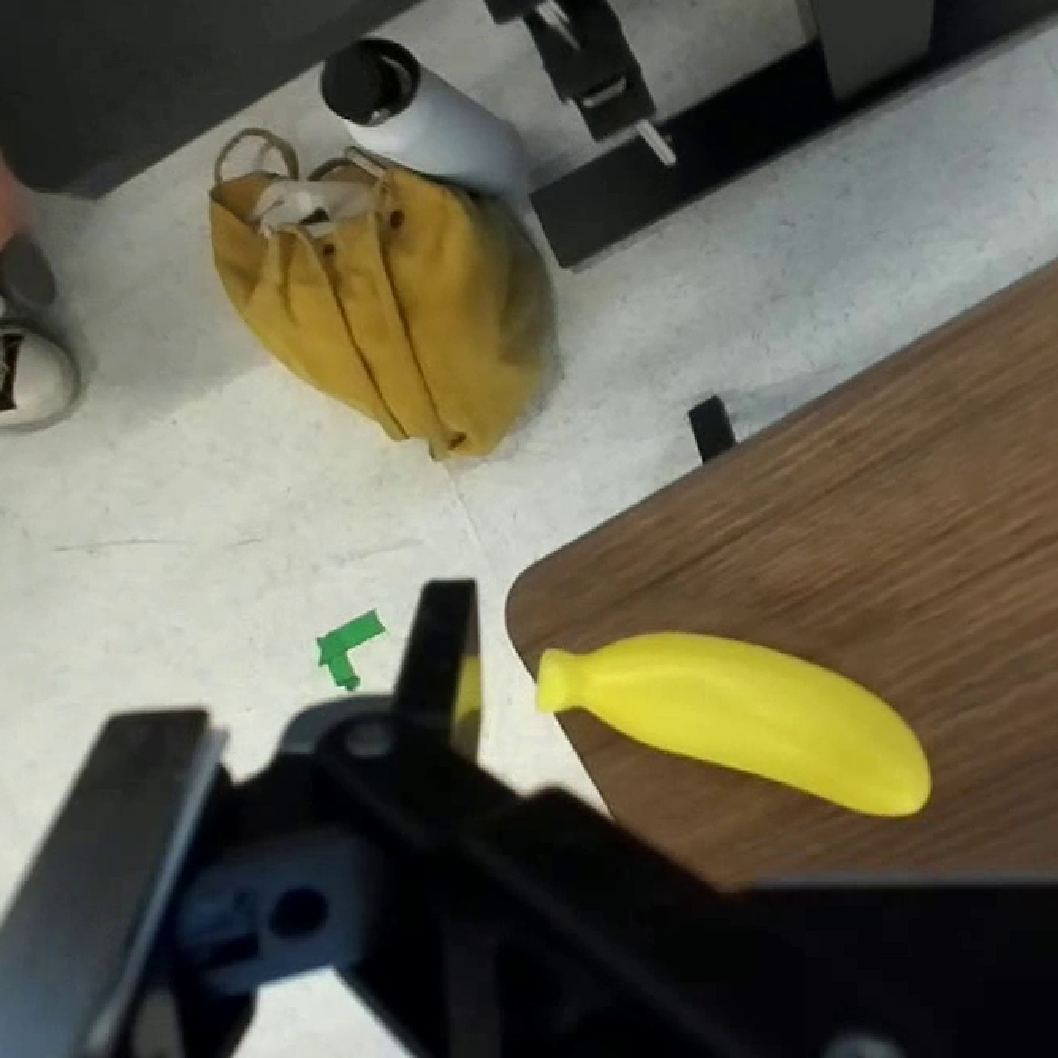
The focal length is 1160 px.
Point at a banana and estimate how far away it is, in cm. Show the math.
Position in the image: (719, 699)
Edges: (557, 649), (929, 766)
Span in pixels = sqrt((929 - 557)**2 + (766 - 649)**2) = 390 px
Real span ~ 9.9 cm
Distance from the camera = focal length * real span / span in pixels = 1160 * 9.9 / 390 = 29.4 cm
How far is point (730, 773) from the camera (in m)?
0.319
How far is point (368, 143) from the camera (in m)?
0.934
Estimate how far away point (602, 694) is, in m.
0.291
